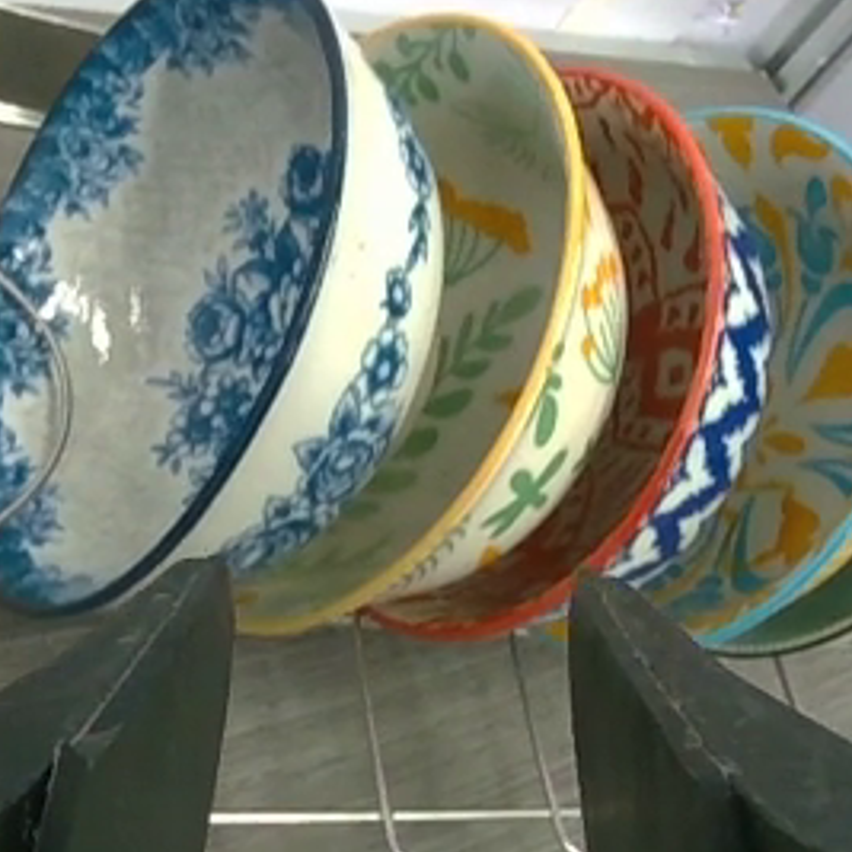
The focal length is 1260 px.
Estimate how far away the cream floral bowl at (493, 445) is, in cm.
20.4
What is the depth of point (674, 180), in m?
0.21
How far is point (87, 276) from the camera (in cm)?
25.5
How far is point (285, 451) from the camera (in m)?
0.17
